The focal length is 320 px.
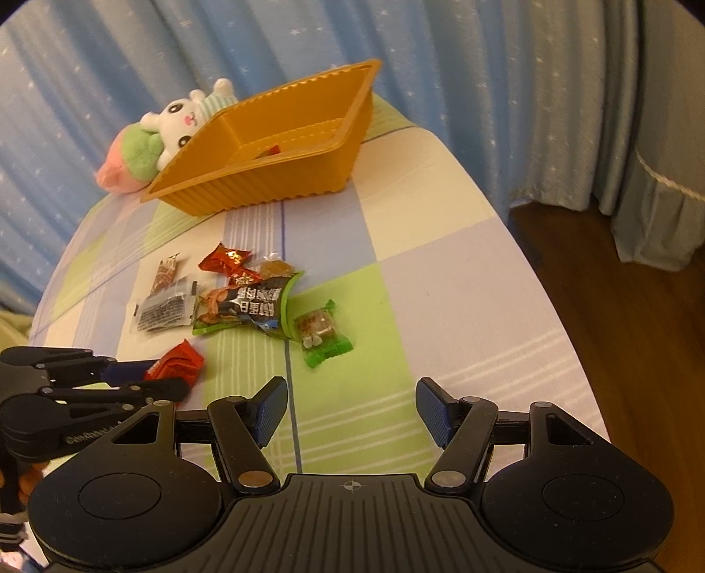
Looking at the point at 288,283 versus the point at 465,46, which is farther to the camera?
the point at 465,46

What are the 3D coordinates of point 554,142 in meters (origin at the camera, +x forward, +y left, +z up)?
(0.896, -0.710, 0.573)

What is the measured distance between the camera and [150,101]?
24.49 inches

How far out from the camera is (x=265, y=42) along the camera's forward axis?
562 millimetres

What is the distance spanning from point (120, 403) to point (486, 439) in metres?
0.190

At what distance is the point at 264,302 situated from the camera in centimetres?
21.9

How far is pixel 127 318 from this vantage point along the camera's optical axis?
12.68 inches

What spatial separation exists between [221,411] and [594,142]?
126.0 cm

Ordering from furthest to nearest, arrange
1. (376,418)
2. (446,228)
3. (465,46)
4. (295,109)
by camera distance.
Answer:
(465,46)
(295,109)
(446,228)
(376,418)

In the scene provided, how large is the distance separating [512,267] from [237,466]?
0.198 m

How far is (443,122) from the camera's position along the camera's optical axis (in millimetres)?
832

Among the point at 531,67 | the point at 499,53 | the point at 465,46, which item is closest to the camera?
the point at 465,46

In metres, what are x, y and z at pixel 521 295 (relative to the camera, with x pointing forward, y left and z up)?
(0.186, -0.105, 0.006)

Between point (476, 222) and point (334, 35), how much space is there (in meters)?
0.625

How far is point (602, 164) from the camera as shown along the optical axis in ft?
2.854

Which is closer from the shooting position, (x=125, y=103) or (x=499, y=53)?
(x=125, y=103)

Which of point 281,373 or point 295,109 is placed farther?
point 295,109

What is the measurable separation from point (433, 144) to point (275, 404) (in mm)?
294

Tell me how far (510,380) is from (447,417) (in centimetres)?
8.7

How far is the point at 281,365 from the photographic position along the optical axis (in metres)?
0.218

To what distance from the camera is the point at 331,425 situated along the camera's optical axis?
18.4 centimetres

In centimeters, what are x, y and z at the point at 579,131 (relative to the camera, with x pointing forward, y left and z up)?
(79.6, -76.2, 58.3)

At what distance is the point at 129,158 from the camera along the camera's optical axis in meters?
0.460
